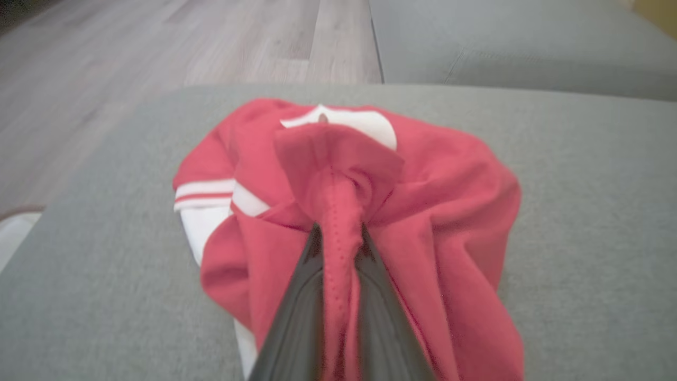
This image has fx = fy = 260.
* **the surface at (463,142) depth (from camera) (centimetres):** 11.1
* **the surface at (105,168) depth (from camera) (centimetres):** 18.9
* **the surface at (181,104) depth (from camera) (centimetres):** 23.4
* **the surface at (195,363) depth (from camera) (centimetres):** 11.2
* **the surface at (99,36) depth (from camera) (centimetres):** 105.5
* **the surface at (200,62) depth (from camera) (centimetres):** 93.6
